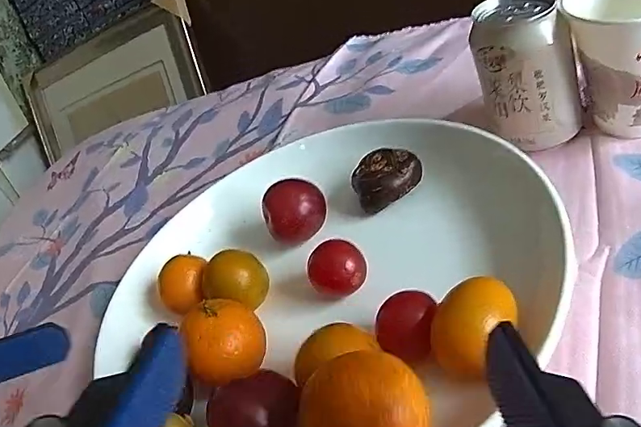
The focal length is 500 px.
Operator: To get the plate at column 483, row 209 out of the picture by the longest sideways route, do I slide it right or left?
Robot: Left
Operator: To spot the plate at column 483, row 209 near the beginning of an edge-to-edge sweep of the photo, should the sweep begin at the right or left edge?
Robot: Right
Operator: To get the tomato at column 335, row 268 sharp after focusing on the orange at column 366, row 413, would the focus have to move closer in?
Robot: No
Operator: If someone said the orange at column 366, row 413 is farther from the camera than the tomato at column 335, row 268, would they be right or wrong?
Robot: Wrong
